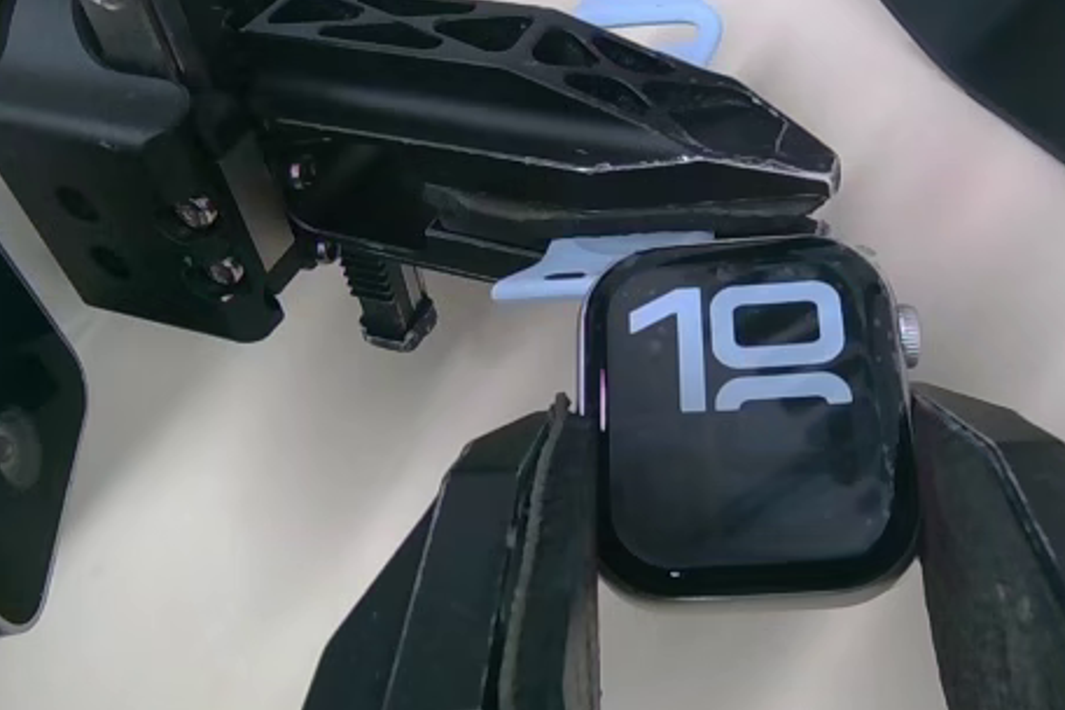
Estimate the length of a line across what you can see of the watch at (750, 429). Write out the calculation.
True size ≈ 3.9 cm
Endpoints: (738, 244), (761, 598)
Apparent size = √((761 - 738)² + (598 - 244)²) = 355 px
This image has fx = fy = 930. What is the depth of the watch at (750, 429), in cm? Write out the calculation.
Distance = focal length · true size / apparent size = 930 · 3.9 / 355 = 10.2 cm
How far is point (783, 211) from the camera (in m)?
0.118
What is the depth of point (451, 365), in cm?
19.1
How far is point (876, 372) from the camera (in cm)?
9.8
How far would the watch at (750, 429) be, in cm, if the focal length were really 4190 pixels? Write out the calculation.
Distance = focal length · true size / apparent size = 4190 · 3.9 / 355 = 46.0 cm
